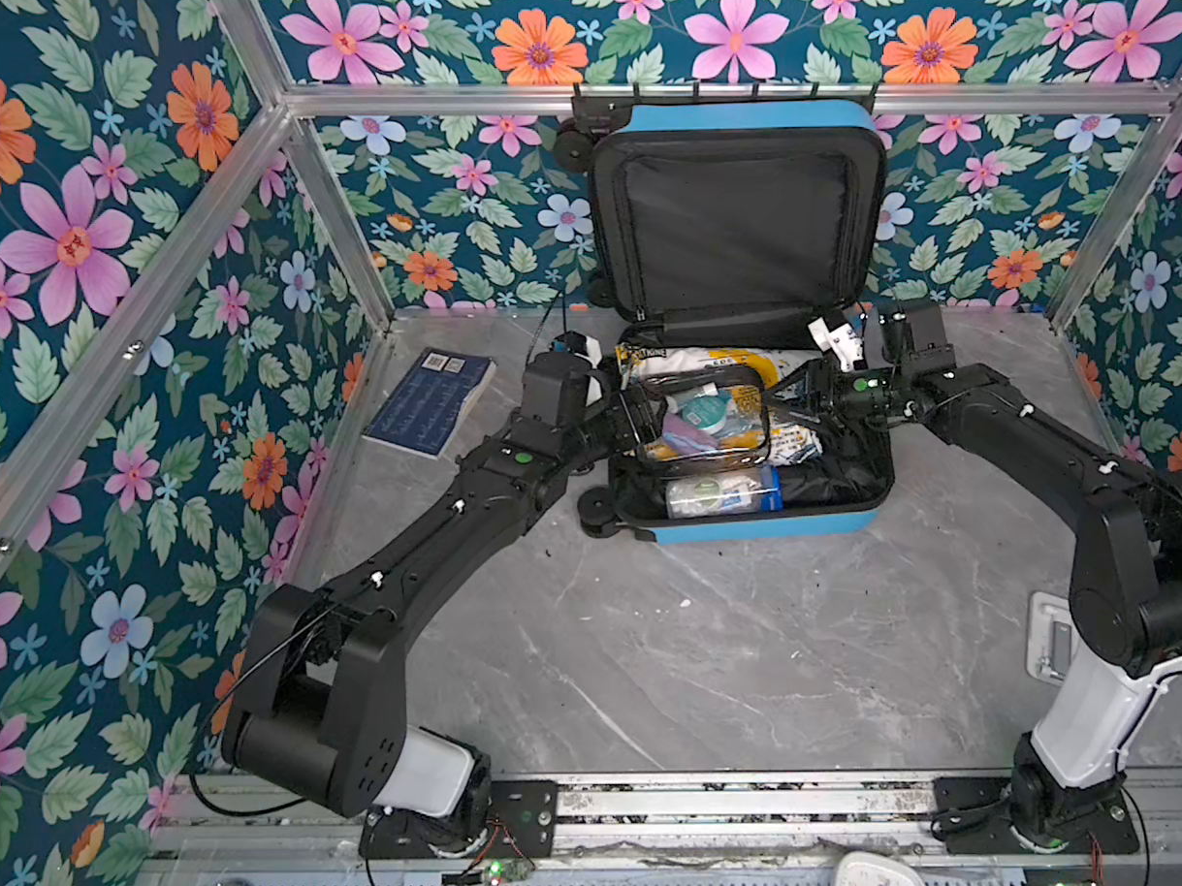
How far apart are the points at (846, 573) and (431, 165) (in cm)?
82.2
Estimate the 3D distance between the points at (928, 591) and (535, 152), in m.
0.81
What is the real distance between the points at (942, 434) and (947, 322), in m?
0.59
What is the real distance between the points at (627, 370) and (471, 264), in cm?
37.6
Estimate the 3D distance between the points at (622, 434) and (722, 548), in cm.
26.3
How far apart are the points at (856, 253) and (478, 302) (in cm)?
65.7
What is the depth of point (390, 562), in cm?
49.3
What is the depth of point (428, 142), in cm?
100.6
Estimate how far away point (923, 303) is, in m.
0.73
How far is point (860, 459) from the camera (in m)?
0.98
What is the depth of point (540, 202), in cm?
108.8
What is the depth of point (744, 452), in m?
0.90
